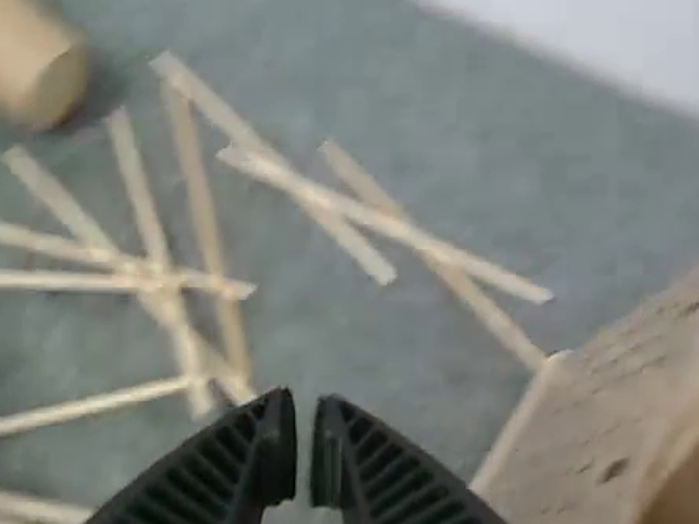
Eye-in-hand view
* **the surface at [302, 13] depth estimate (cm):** 49.5
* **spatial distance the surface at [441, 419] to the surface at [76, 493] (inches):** 7.2
